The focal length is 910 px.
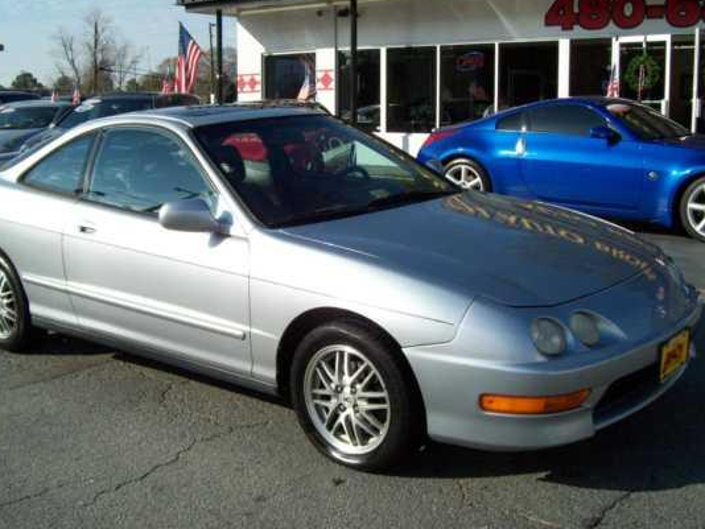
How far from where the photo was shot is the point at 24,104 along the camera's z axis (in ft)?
53.6

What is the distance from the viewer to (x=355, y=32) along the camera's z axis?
55.3 feet

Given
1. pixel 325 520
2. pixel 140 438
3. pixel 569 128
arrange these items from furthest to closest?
pixel 569 128 → pixel 140 438 → pixel 325 520

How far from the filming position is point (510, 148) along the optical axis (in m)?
10.3

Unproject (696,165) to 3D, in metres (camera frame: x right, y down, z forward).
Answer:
(3.33, -0.96, 8.93)

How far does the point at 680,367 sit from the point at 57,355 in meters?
3.58

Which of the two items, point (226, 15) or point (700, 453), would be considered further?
point (226, 15)

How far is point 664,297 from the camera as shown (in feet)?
12.9

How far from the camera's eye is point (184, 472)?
3.85 meters

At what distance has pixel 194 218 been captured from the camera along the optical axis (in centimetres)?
410

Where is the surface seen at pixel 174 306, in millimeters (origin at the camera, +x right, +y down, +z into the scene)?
(-845, 201, 4320)

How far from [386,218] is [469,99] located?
43.8ft

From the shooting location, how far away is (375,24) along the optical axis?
18095 mm

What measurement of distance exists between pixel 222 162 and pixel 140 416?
1.32m

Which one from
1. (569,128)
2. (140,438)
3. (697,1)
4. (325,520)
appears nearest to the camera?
(325,520)

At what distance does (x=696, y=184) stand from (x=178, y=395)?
20.2 feet

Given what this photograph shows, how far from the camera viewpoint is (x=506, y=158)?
10371mm

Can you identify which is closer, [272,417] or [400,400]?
[400,400]

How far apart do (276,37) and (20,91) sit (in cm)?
632

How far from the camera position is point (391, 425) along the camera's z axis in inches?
142

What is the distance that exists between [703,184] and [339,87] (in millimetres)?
10954

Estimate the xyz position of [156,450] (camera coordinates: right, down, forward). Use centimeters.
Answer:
(-88, 84, 409)

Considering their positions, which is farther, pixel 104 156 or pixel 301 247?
pixel 104 156
